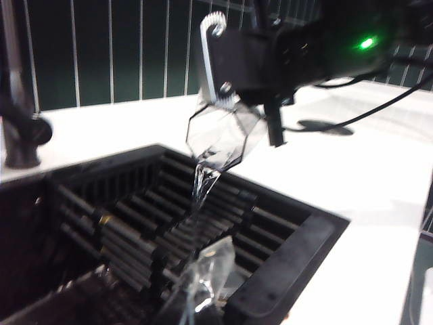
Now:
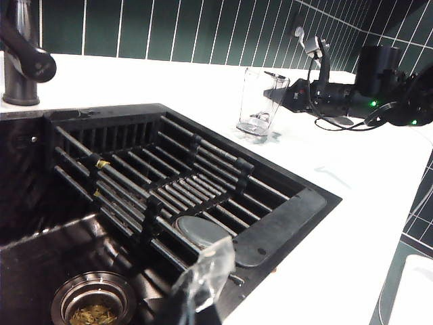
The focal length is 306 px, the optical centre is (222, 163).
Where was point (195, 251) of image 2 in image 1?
hidden
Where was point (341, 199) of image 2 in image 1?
[349, 221]
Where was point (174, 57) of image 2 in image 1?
[168, 92]
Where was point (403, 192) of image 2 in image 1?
[413, 202]
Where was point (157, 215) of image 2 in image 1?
[164, 268]
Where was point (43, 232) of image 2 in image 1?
[57, 291]
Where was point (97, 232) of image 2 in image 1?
[109, 284]
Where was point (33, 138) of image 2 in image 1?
[38, 199]
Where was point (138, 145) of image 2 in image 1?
[141, 189]
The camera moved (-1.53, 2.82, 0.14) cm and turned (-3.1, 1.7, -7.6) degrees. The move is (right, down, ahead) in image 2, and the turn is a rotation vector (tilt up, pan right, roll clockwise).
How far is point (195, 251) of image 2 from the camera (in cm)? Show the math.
Match in image 1: hidden, so can't triangulate
Estimated depth ≈ 30.2 cm
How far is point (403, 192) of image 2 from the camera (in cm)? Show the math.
Match in image 1: (413, 202)
Lens distortion: small
Corrected for the turn = (413, 202) rotated by (3.1, -1.7, 7.6) degrees = (394, 208)
Parallax in y = 208 - 192 = 16 px
Pixels from centre = 208 - 163 = 45 px
Depth = (focal length × move down - pixels from centre × move ahead) / parallax = (306 × 2.82 - 45 × 0.14) / 16 = (862.92 - 6.3) / 16 = 856.62 / 16 = 53.5 cm
